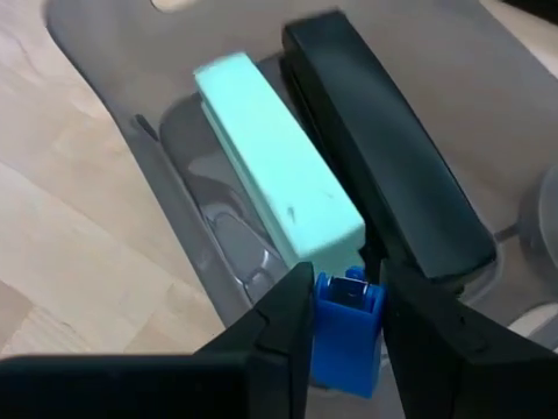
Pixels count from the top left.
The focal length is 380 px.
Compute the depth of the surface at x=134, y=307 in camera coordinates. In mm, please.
about 188 millimetres
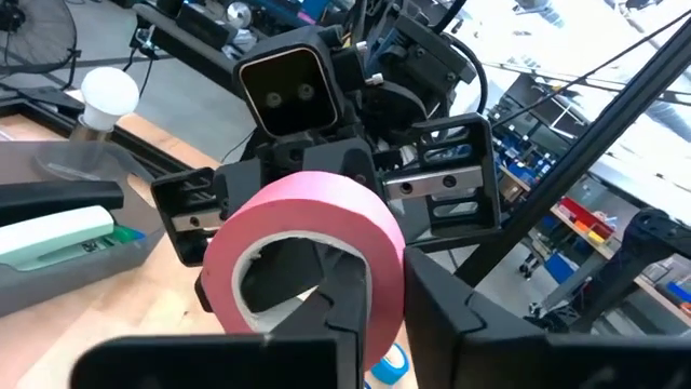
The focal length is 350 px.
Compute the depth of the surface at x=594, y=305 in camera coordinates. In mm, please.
about 651 millimetres
